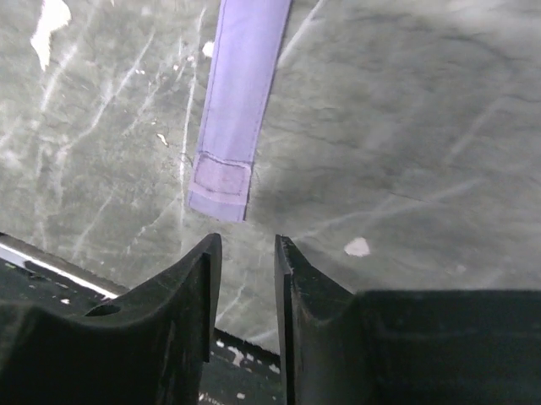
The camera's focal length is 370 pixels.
Going by depth from the camera, is the lavender strap near (234, 101) the nearer one relative to the surface at (171, 334)? Return JSON. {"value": false}
What is the direct line distance between the surface at (519, 116) and the lavender strap near (234, 101)? Give it in cm. Return JSON. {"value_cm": 11.0}
Guess how far the surface at (457, 245) is from the lens. Give it in cm. Return JSON. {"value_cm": 15.3}
Estimate the distance from the camera to the surface at (423, 180). Give it in cm. Return JSON. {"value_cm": 14.9}
Determine whether the surface at (73, 29) is located at a distance greater than 10 cm from the camera. Return JSON. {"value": true}
